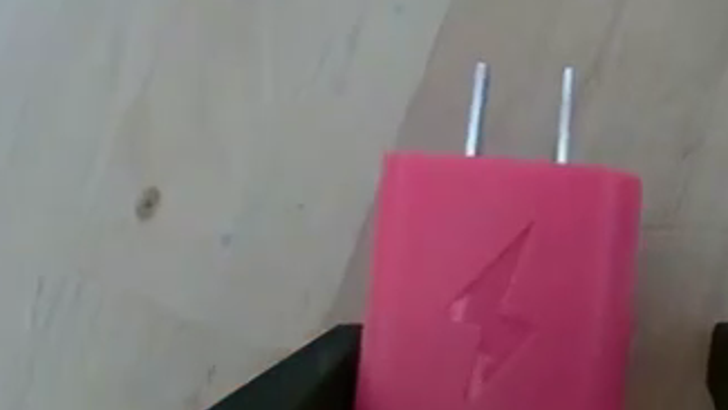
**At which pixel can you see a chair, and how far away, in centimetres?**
Not in view.

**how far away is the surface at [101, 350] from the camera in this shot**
13.0 cm.

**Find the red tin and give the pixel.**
Not in frame.

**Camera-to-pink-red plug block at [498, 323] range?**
8.0 cm.

